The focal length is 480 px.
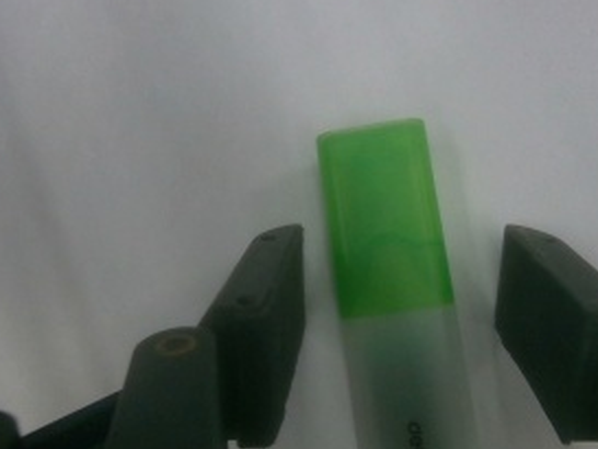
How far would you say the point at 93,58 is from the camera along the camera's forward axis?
13.5 cm

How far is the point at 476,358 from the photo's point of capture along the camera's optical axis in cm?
10.7

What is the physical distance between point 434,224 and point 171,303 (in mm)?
67

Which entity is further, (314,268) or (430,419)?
(314,268)

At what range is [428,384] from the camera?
3.63 inches

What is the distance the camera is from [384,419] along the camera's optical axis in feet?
0.306

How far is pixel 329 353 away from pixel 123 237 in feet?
0.195

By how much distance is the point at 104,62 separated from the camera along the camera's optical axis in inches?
5.27

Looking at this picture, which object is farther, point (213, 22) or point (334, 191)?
point (213, 22)

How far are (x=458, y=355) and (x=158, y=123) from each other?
0.309 ft

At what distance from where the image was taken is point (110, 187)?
12.9 cm

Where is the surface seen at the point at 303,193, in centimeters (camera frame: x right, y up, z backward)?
(0.1, 0.8, -11.9)

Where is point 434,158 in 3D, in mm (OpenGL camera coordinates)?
(33, 16, -114)

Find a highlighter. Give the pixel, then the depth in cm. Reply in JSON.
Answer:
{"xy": [393, 294], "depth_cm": 9.6}

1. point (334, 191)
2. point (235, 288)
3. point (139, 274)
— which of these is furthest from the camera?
point (139, 274)

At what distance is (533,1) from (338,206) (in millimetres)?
74

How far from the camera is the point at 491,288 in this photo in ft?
0.353

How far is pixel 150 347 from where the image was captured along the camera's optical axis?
0.220 ft
